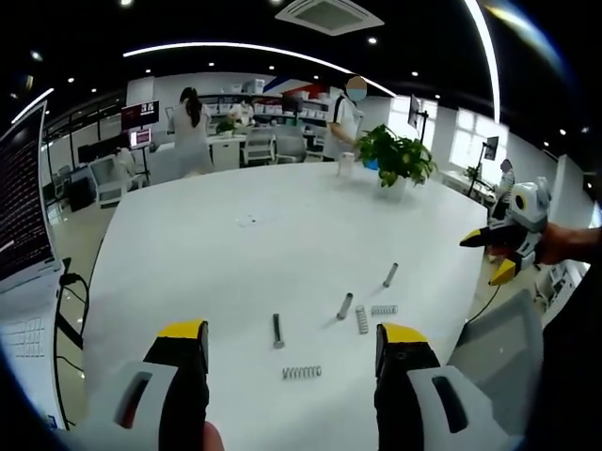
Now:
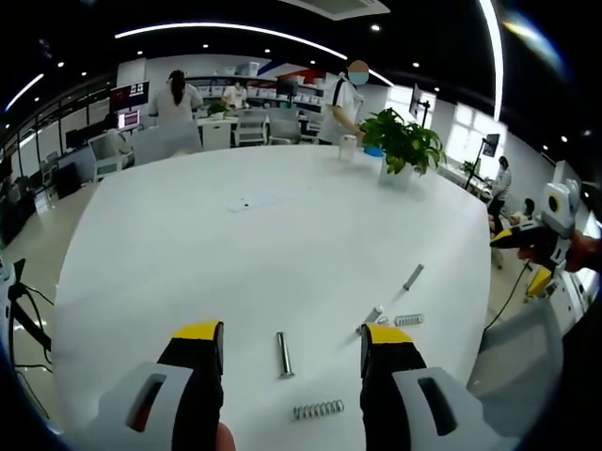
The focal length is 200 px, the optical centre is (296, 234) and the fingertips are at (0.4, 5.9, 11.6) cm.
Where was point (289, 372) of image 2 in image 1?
[280, 342]
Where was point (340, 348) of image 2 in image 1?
[323, 327]
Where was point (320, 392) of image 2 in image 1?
[304, 358]
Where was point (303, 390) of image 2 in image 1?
[291, 356]
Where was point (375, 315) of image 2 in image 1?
[348, 300]
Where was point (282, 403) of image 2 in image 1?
[274, 365]
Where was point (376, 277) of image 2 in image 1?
[359, 275]
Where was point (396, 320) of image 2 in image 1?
[372, 310]
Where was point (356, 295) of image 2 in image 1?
[341, 289]
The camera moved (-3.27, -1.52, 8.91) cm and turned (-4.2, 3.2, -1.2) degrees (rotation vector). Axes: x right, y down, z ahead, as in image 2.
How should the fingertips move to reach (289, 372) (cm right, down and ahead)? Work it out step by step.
In image 1: (280, 342)
Lens distortion: too large to triangulate
Estimated depth ~ 18.4 cm
Right of the camera ~ -0.8 cm
Down from the camera ~ 15.5 cm
From the fingertips = (right, down, depth) - fingertips = (-0.8, 15.5, 18.4) - (0.4, 5.9, 11.6) = (-1.2, 9.6, 6.8) cm
Between the fingers? no
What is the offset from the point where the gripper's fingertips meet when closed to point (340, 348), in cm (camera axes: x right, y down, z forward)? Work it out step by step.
In image 1: (323, 327)
Lens distortion: too large to triangulate
Estimated depth ~ 22.1 cm
Right of the camera ~ 5.7 cm
Down from the camera ~ 14.6 cm
From the fingertips = (right, down, depth) - fingertips = (5.7, 14.6, 22.1) - (0.4, 5.9, 11.6) = (5.3, 8.7, 10.5) cm
Between the fingers? no
